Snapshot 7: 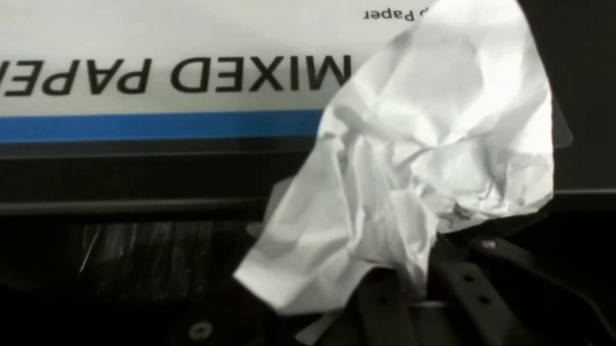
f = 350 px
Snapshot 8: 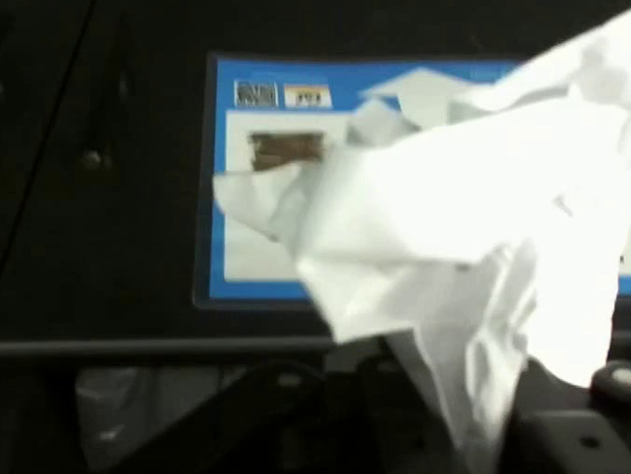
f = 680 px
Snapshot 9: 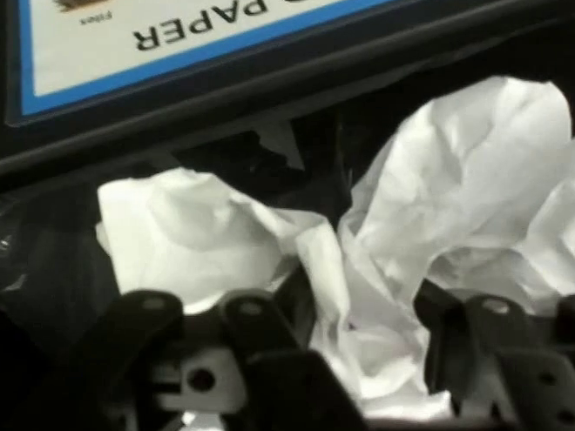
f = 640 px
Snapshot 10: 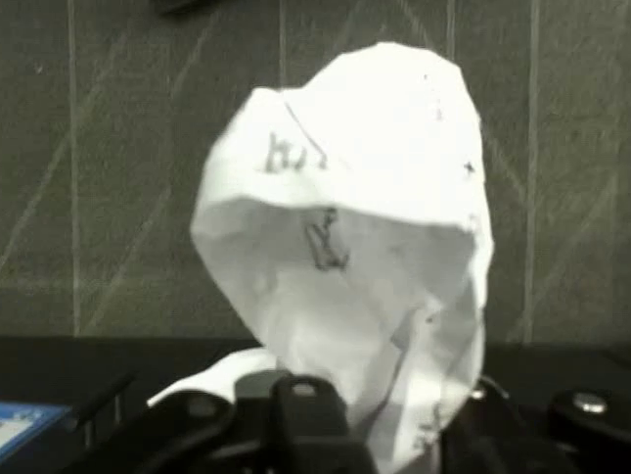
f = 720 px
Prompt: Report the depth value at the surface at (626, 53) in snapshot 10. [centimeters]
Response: 103.1 cm

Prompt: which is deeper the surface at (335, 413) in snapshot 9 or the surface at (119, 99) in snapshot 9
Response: the surface at (119, 99) in snapshot 9

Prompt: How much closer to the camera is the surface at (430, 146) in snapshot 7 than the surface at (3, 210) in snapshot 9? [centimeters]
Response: 21.7 cm

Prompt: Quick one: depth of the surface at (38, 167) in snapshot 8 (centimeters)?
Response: 37.7 cm

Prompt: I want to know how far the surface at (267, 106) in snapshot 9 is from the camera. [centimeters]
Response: 29.5 cm

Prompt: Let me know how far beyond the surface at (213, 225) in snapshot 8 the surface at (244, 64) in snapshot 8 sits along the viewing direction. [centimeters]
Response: 12.4 cm

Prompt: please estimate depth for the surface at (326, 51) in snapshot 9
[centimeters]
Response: 28.9 cm

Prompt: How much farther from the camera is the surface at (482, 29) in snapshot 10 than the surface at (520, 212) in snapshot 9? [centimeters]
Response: 87.2 cm

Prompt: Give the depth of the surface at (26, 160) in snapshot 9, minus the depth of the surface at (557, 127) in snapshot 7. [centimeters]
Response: 14.4 cm

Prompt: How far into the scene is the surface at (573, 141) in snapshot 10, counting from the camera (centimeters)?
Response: 103.8 cm

